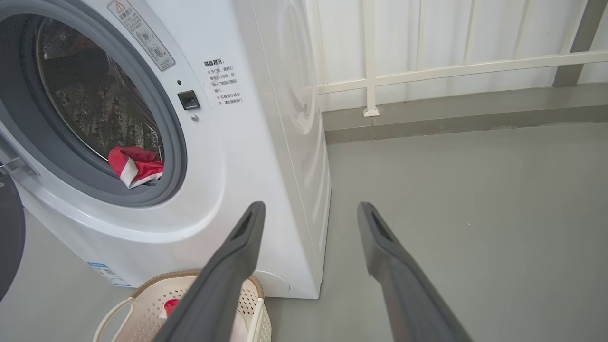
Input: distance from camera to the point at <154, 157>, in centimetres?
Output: 52.1 centimetres
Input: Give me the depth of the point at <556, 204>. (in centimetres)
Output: 61.7 centimetres
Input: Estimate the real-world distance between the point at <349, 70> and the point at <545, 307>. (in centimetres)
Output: 111.0 centimetres
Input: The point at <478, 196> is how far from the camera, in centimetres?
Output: 70.5 centimetres
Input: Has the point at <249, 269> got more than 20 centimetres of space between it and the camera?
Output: no
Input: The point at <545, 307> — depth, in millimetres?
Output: 435 millimetres
